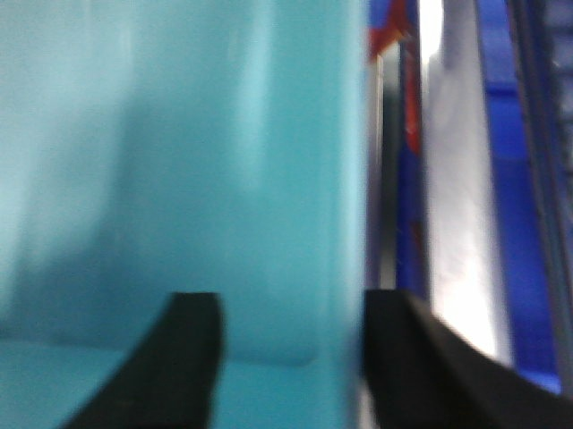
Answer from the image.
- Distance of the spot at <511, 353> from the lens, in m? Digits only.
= 0.202
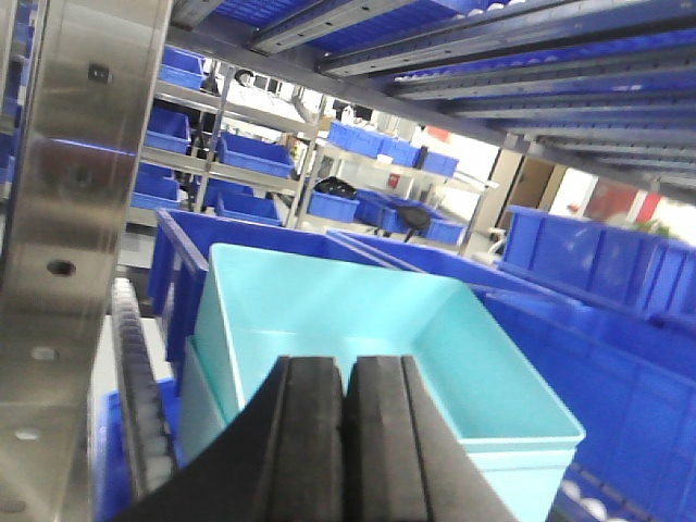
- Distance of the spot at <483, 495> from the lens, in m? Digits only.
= 0.076
